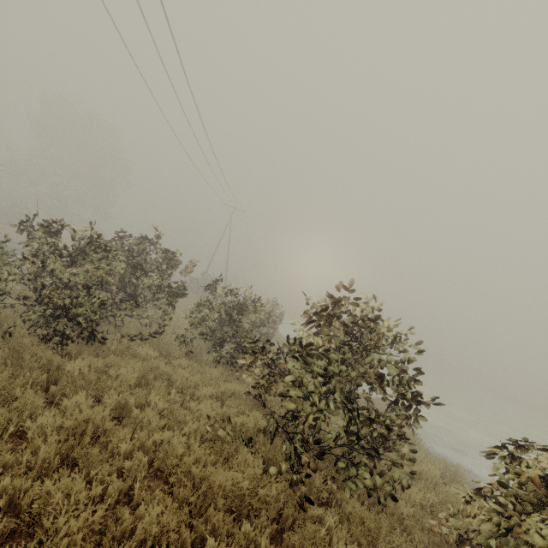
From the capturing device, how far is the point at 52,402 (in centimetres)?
513

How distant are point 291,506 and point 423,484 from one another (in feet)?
14.3

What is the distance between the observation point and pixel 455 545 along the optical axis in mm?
4590

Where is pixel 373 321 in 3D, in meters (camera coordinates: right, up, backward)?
(1.80, -0.86, -4.95)

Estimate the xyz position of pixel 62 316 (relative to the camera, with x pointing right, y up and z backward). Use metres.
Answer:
(-4.92, -0.98, -6.37)

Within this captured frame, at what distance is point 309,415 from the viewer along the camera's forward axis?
412 cm

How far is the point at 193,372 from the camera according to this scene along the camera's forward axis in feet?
25.6

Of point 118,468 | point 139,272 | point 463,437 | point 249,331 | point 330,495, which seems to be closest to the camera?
point 118,468

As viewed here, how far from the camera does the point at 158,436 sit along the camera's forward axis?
449 centimetres

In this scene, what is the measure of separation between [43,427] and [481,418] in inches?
1216

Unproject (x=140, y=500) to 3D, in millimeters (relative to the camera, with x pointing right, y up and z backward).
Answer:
(-1813, -3083, -3730)

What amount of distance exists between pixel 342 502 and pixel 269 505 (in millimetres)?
1826

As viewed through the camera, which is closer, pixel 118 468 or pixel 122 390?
pixel 118 468

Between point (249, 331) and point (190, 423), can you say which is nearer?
point (190, 423)

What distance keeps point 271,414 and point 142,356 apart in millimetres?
3962

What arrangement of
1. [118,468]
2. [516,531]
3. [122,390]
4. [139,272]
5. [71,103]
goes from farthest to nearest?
[71,103], [139,272], [122,390], [118,468], [516,531]

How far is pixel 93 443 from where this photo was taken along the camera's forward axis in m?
4.49

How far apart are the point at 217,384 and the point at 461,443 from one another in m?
12.3

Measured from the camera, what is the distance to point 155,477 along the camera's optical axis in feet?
14.0

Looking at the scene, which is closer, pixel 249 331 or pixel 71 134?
pixel 249 331

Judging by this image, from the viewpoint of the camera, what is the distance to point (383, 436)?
3951 millimetres

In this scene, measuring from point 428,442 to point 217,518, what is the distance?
10.5 meters
